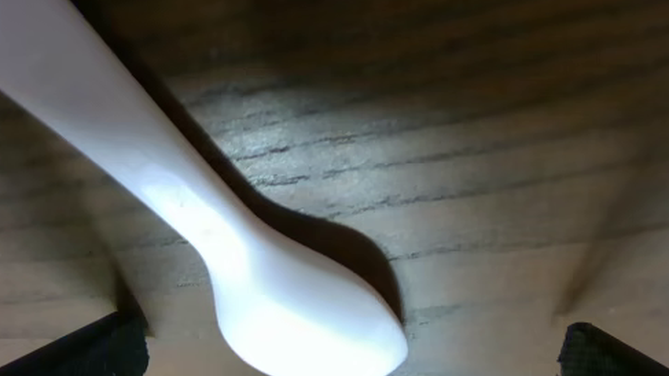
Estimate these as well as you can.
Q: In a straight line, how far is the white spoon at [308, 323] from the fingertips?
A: From the end effector fingertips to the white spoon at [308, 323] it is 14 mm.
